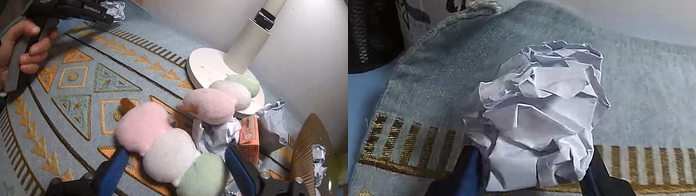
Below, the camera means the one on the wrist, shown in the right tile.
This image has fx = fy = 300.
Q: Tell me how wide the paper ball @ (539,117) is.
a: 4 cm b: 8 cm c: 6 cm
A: c: 6 cm
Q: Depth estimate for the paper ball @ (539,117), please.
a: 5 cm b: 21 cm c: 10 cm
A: c: 10 cm
